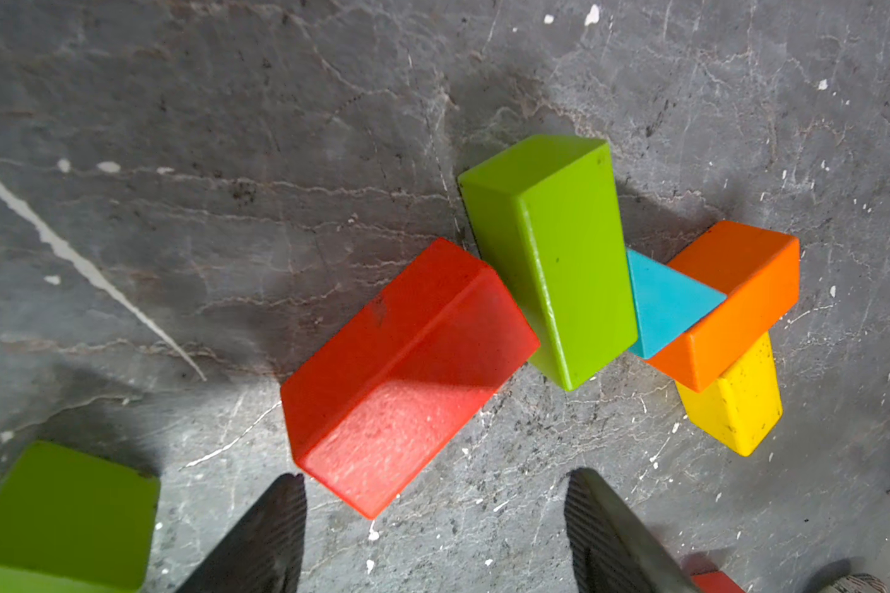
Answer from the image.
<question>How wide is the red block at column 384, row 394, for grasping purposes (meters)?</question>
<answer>Best guess: 0.038 meters.</answer>
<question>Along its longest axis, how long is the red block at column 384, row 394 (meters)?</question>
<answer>That's around 0.058 meters.</answer>
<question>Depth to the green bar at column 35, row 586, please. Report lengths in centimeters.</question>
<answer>It's 7.5 centimeters away.</answer>
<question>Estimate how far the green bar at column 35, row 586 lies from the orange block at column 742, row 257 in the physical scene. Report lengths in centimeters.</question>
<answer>approx 20.8 centimeters</answer>
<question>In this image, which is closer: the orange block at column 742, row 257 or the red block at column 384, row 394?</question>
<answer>That's the red block.</answer>
